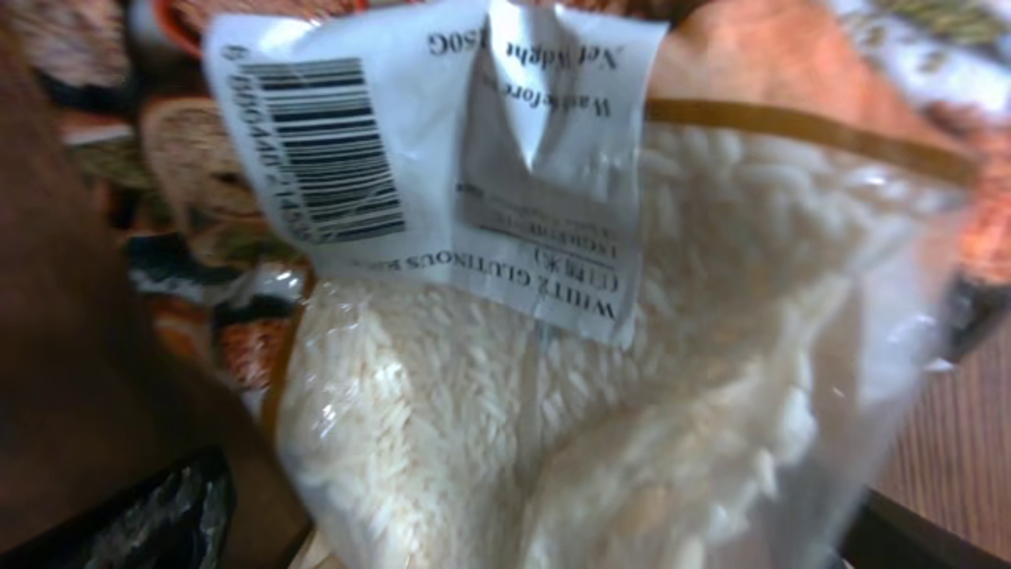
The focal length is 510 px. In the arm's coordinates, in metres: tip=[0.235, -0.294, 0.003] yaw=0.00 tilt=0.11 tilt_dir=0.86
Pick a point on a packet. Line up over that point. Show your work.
Packet: at (507, 437)
Where the gripper would land: (499, 471)
Gap right in the picture ≈ 0.001 m
Gap up in the picture ≈ 0.015 m
Picture right, in the arm's axes = (cos(yaw), sin(yaw)) = (cos(0.00), sin(0.00)) = (1.000, 0.000)
Picture up, in the arm's axes = (-sin(yaw), cos(yaw)) = (0.000, 1.000)
Move = gap right × picture right + gap up × picture up = 0.001 × (1.000, 0.000) + 0.015 × (0.000, 1.000) = (0.001, 0.015) m
New position = tip + move = (0.235, -0.294) + (0.001, 0.015) = (0.236, -0.279) m
Distance to move = √(0.001² + 0.015²) = 0.015 m
Already lined up (within 0.02 m)? 0.015 < 0.02, so yes
